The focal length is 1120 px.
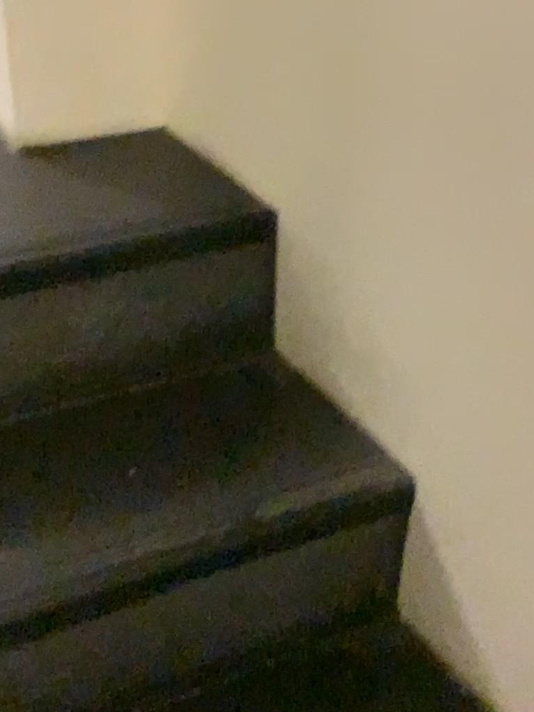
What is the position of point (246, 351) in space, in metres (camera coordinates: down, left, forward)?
(-0.01, 0.02, 1.23)

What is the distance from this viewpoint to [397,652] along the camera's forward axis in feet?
3.60

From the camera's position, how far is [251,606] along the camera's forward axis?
105cm

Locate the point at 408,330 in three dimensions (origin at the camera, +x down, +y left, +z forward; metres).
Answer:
(-0.02, -0.13, 1.00)

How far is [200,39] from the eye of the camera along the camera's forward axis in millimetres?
1215

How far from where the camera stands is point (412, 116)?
914mm

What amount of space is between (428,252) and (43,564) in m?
0.42

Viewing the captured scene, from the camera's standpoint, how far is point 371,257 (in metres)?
1.04

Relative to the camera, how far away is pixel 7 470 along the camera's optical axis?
1.07 metres

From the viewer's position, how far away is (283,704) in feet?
3.48

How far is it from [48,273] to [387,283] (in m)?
0.33

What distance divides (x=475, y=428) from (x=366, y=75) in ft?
1.05

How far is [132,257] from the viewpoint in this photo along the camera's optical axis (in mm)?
1125

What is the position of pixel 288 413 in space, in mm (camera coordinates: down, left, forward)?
(59, -22, 1148)

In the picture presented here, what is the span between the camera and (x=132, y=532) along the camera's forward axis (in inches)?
39.1
